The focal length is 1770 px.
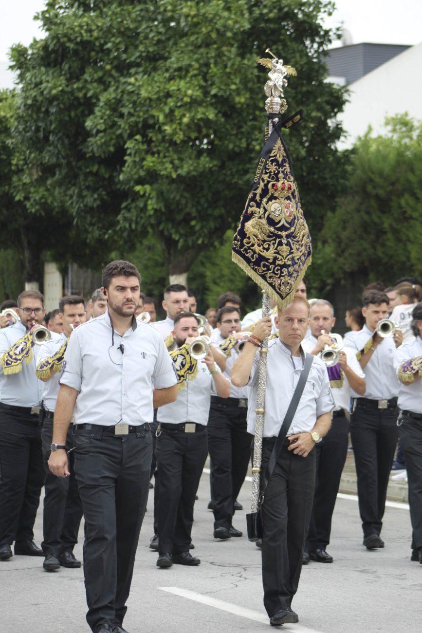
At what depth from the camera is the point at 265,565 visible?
424 inches

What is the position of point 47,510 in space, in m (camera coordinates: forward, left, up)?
(13.99, 1.29, -1.53)

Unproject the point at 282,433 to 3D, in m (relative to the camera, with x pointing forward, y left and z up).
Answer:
(11.06, -0.45, -0.73)

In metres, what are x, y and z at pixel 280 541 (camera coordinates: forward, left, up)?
(10.76, -0.42, -1.37)

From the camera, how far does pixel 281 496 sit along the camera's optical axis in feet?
36.0

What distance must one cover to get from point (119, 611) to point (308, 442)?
178 centimetres

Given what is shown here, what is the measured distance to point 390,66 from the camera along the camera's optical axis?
57944 mm

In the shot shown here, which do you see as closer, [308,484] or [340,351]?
[308,484]

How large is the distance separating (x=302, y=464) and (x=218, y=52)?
22.6m

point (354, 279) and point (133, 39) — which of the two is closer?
point (133, 39)

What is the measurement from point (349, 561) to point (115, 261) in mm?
4853

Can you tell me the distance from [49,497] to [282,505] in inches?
138

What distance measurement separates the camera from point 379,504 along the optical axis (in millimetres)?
15747

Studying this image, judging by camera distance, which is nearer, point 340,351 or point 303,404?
point 303,404

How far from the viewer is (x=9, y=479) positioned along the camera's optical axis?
1476cm

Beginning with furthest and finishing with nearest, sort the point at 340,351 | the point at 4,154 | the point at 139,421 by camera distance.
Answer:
the point at 4,154 → the point at 340,351 → the point at 139,421

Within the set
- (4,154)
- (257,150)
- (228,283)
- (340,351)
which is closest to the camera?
(340,351)

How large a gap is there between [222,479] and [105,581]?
7.22 metres

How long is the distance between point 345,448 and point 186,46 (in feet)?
63.5

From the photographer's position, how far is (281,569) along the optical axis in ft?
35.2

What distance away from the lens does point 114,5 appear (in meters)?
34.5

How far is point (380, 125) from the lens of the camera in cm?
5093

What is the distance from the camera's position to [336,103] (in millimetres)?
35697
